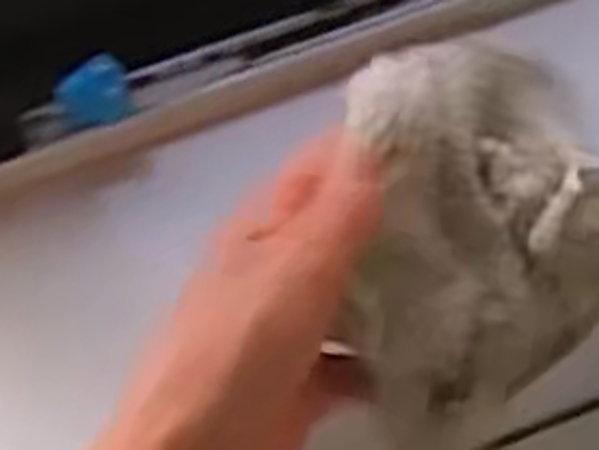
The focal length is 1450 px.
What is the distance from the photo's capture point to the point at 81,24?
598 mm

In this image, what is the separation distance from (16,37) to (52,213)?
3.36 inches

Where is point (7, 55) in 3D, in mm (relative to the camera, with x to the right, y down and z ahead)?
(-117, -68, 591)

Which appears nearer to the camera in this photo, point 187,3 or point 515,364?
point 515,364

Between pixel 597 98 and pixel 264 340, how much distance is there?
1.738ft

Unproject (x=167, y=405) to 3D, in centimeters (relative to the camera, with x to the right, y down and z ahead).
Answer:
(-3.7, 5.0, 41.3)

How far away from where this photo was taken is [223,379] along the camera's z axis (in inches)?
16.44

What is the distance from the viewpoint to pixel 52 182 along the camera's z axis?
612mm

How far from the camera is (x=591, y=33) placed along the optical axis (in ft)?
2.93

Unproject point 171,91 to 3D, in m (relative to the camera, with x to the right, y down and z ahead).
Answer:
(-0.051, -0.054, 0.588)

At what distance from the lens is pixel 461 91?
525 millimetres

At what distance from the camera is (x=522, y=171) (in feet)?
1.75

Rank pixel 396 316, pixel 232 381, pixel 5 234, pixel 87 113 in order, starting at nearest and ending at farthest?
pixel 232 381 < pixel 396 316 < pixel 87 113 < pixel 5 234

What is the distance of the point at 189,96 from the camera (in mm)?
593

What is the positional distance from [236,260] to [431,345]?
0.331 ft

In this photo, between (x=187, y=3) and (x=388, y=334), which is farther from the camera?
(x=187, y=3)

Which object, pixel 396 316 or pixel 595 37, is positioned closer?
pixel 396 316

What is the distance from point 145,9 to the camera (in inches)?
23.85

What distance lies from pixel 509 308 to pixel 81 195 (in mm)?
206

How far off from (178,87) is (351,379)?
0.15 metres

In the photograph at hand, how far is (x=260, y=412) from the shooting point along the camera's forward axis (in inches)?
16.98

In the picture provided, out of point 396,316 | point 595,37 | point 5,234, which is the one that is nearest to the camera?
point 396,316

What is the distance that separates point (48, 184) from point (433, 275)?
18.8cm
